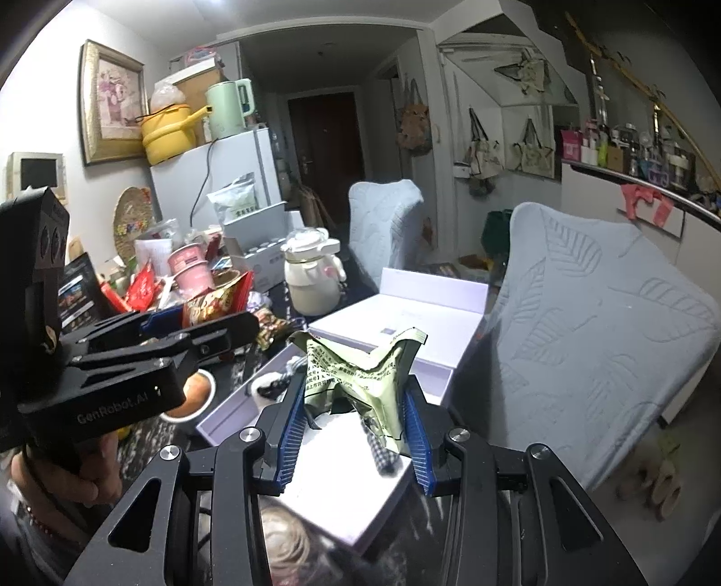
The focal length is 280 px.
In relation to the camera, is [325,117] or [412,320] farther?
[325,117]

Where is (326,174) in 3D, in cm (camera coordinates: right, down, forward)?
(-40.4, -185.2, 352.3)

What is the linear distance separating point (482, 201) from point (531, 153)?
2.201 feet

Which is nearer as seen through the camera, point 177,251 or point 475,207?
point 177,251

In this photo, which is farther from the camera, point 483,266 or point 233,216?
point 483,266

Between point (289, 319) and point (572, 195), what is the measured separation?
154.0 centimetres

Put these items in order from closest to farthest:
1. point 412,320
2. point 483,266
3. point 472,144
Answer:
point 412,320
point 472,144
point 483,266

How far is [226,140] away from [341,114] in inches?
120.51

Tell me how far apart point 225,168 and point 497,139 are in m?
1.911

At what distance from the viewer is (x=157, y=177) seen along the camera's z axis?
81.1 centimetres

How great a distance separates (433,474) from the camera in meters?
0.066

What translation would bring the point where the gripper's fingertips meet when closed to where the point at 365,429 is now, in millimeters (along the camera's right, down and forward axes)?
(11, 108, 179)

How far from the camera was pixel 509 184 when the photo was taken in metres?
1.818

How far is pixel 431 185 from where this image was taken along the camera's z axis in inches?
76.45

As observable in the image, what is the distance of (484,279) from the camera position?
6.113ft

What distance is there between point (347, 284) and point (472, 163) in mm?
1614

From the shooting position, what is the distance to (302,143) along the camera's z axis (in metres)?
3.250

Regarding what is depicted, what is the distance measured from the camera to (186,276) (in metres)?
0.482

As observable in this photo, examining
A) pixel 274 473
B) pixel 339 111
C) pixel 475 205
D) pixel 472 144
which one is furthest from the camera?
pixel 339 111

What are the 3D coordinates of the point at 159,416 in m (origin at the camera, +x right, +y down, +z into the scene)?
(-0.324, 0.180, 0.351)

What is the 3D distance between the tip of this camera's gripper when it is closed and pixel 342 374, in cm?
1.8

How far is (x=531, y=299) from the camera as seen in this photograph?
435 mm

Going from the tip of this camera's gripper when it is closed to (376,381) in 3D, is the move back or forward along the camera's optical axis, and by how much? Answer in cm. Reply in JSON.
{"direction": "back", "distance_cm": 2.3}

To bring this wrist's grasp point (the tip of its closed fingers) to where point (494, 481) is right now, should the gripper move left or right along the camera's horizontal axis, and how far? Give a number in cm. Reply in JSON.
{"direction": "right", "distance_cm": 3.5}

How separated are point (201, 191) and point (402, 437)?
1.122 m

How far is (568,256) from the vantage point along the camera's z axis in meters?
0.368

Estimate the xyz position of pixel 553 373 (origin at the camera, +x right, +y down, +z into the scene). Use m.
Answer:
(0.335, 0.110, 0.373)
